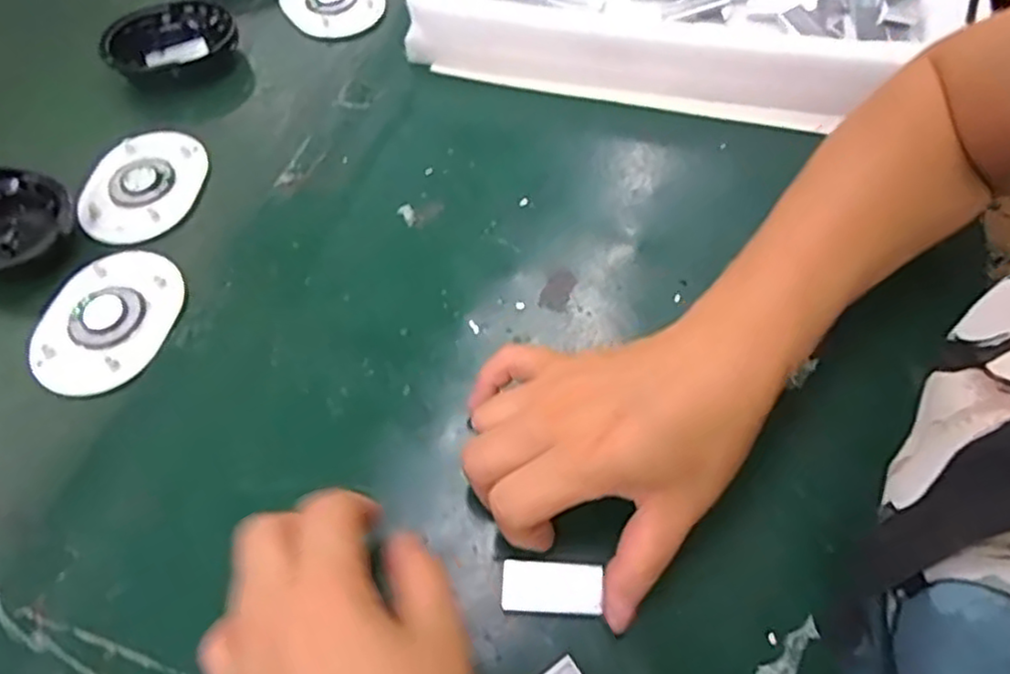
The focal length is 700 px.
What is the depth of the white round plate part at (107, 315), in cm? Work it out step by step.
Edges: (159, 254), (53, 394)
Physical span ≈ 9.7 cm
Span in pixels = √((159 - 53)² + (394 - 254)²) = 176 px
Distance = focal length · physical span / span in pixels = 700 · 9.7 / 176 = 38.6 cm
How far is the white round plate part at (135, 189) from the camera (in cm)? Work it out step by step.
Edges: (82, 188), (204, 188)
Physical span ≈ 7.8 cm
Span in pixels = 204 - 82 = 122 px
Distance = focal length · physical span / span in pixels = 700 · 7.8 / 122 = 44.8 cm
